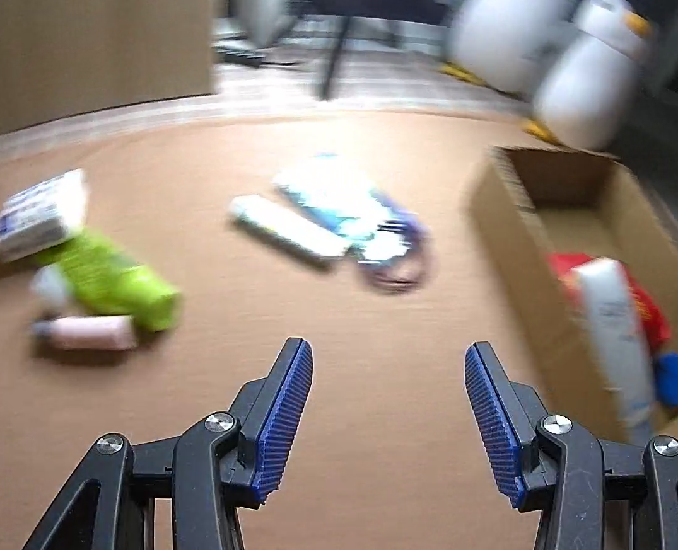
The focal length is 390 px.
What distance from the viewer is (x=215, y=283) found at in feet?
0.827

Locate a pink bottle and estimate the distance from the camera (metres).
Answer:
(91,333), 0.202 metres

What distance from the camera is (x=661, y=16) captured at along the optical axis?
487mm

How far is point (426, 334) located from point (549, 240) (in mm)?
156

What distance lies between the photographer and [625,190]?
29.8 centimetres

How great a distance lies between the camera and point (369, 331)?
9.84 inches

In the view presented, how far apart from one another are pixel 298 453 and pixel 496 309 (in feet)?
0.567

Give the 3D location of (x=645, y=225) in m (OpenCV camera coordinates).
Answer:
(0.288, -0.042, 0.281)

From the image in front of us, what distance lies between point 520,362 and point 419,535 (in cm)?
13.9

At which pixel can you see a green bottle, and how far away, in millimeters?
(119, 283), 217 millimeters

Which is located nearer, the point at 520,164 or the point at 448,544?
the point at 448,544

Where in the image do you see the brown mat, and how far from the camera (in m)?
(324, 478), 0.198 m

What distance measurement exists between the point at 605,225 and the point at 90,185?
0.488 meters

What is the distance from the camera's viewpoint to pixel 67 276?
0.733 feet

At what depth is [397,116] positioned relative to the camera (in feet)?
1.240

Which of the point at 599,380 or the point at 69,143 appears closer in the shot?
the point at 599,380

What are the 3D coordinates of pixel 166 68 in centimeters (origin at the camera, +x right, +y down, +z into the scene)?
(-18.0, -20.0, 32.4)

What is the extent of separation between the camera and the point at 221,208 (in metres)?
0.284

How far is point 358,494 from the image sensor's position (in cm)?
19.5

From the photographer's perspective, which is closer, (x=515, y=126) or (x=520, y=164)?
(x=520, y=164)
